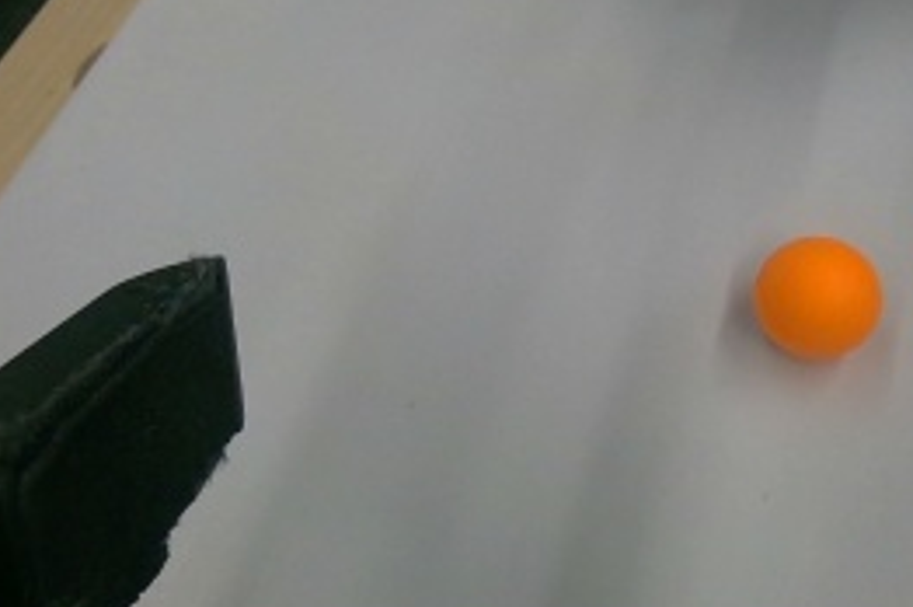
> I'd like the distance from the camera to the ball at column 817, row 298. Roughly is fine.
It's 24 cm away.
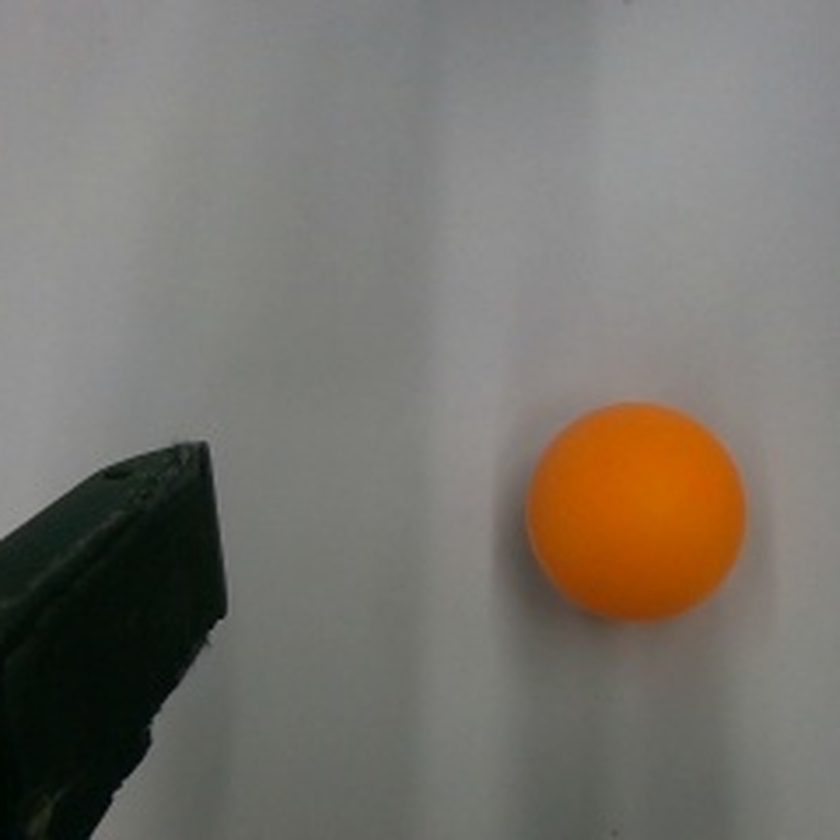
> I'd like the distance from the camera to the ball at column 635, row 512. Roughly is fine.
It's 13 cm away.
